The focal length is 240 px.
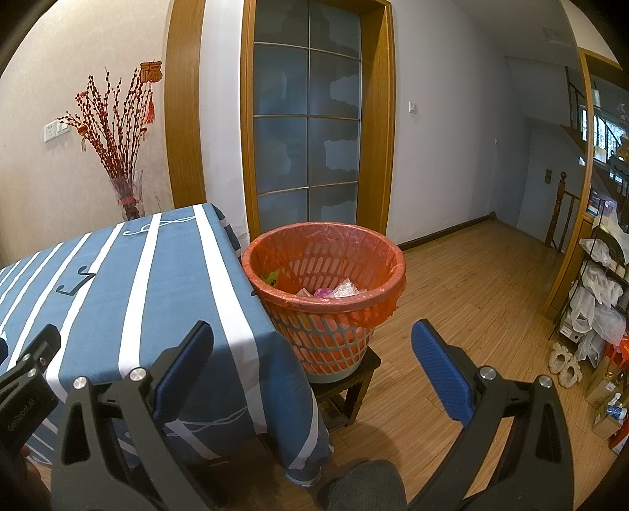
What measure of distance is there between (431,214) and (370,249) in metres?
1.900

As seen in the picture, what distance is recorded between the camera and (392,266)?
1.326ft

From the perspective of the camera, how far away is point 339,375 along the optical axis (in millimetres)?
450

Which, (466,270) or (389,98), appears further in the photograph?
(466,270)

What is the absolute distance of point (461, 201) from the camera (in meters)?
2.297

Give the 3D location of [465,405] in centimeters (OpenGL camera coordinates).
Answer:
(5.1, -5.0, -5.7)

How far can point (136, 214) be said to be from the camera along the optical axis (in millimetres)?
665

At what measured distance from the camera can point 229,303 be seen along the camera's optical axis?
0.912 ft

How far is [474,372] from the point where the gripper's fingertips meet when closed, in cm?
8.6

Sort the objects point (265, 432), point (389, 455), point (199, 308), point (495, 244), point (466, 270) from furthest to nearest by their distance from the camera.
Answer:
1. point (495, 244)
2. point (466, 270)
3. point (389, 455)
4. point (265, 432)
5. point (199, 308)

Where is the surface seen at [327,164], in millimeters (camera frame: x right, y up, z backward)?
(104, 662, -1637)

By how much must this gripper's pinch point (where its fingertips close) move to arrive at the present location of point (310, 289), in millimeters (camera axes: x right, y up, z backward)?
(-6, -43, -452)

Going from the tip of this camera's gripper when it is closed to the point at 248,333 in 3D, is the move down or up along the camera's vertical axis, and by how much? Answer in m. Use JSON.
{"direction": "down", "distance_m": 0.044}

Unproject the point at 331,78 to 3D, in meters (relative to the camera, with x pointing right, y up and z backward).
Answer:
(0.134, 1.239, -1.340)

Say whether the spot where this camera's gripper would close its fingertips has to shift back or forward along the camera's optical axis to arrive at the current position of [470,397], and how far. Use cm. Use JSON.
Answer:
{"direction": "back", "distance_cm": 7.2}

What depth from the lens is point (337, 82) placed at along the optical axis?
1.372 meters

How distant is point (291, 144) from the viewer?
1.449 meters

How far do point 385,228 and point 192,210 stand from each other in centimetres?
145.0

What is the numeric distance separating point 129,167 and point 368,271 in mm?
811

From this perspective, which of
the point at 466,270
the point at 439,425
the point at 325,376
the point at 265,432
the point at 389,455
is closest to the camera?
the point at 265,432

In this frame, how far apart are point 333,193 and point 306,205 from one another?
24.3 cm

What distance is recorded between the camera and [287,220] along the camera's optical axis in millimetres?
1679

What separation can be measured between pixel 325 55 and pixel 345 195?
3.626 ft

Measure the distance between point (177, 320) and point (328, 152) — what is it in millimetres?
1607

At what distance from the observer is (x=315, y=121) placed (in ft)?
4.750

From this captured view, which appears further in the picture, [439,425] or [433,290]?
[433,290]

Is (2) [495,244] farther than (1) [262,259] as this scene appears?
Yes
